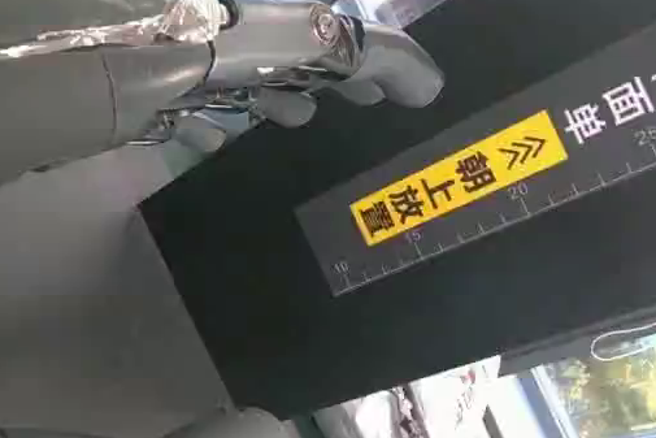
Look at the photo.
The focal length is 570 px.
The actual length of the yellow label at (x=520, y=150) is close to 9.4 cm.
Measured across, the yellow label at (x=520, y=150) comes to 2.2 cm.
